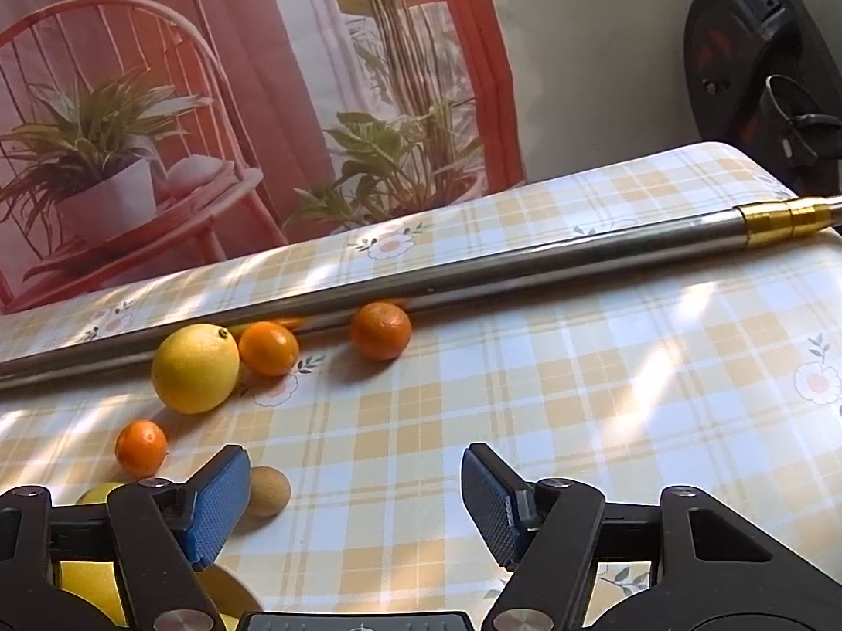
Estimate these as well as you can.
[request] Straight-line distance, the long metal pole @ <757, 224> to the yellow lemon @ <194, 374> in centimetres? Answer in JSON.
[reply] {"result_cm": 37.6}
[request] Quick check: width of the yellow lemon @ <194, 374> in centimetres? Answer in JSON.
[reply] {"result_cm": 5.6}
